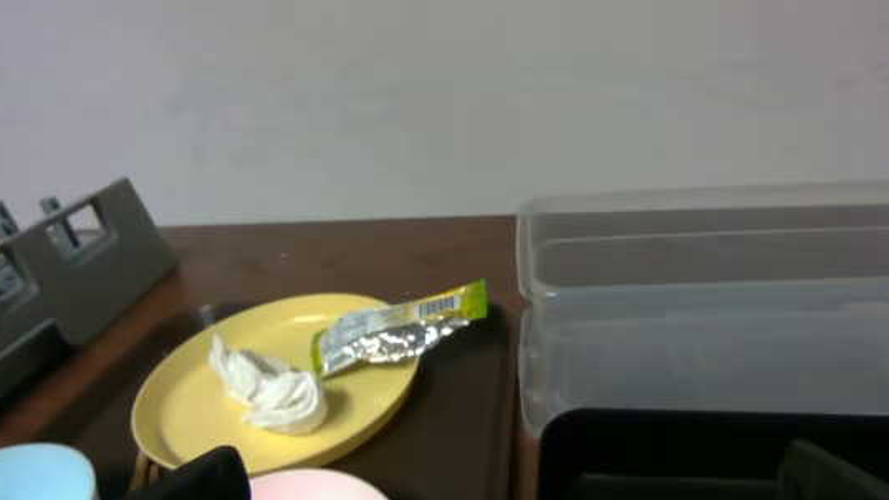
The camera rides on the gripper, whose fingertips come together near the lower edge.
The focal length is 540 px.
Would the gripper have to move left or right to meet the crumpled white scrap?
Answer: left
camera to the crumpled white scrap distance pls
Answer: approx. 327 millimetres
